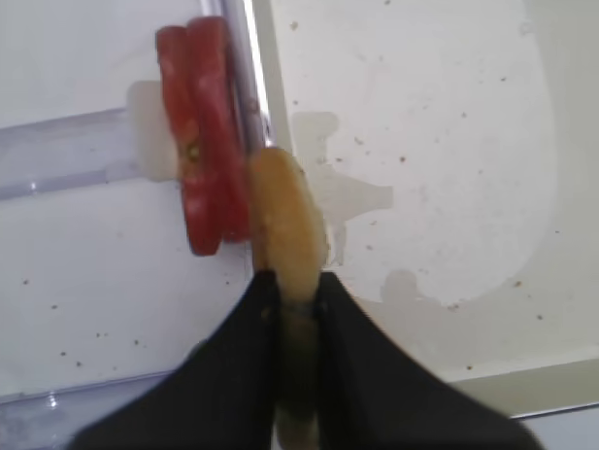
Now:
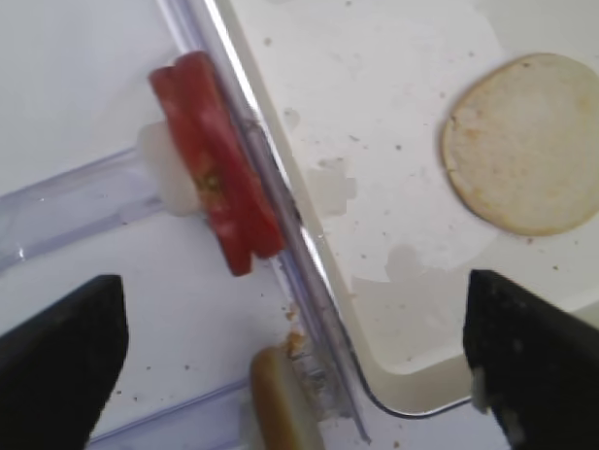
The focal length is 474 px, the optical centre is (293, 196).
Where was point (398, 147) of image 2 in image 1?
[402, 159]
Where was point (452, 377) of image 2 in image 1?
hidden
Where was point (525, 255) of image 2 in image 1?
[517, 300]
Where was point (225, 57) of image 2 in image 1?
[242, 32]
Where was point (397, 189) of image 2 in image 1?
[394, 203]
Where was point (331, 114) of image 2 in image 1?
[340, 112]
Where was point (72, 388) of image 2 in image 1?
on the gripper
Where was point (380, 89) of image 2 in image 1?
[395, 96]
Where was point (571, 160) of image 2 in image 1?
[585, 211]
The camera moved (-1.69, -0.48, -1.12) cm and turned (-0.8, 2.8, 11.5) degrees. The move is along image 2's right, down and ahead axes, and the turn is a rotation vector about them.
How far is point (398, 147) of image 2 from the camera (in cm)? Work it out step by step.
Same point in image 1: (402, 159)
Lens distortion: small
Corrected for the turn = (402, 159) rotated by (0.8, -2.8, -11.5) degrees = (368, 134)
Parallax in x = 368 - 398 = -30 px
Pixels from centre = 368 - 293 = 75 px
Depth = (focal length * move right - pixels from centre * move ahead) / parallax = (474 * (-1.69) - 75 * (-1.12)) / (-30) = (-801.06 - (-84)) / (-30) = -717.06 / (-30) = 23.9 cm
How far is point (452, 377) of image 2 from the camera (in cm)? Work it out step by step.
Same point in image 1: hidden, so can't triangulate
Depth: about 25.9 cm
